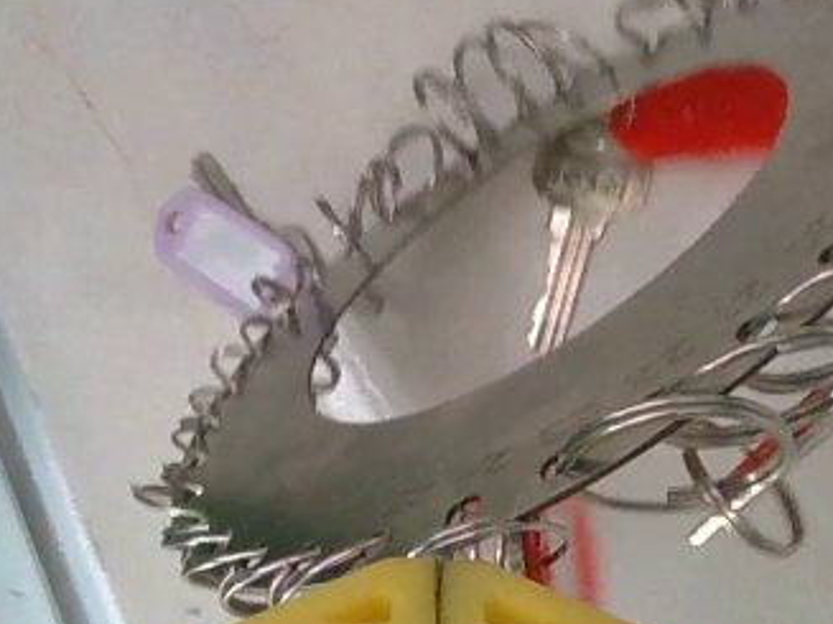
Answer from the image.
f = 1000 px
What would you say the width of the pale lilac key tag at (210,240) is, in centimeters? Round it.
roughly 2 cm
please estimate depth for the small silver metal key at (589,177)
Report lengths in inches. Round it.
It's about 8 in away.
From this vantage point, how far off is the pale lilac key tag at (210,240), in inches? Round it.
I'd estimate 10 in.
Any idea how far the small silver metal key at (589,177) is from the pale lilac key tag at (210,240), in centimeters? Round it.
10 cm
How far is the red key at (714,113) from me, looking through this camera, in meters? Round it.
It's about 0.19 m away.
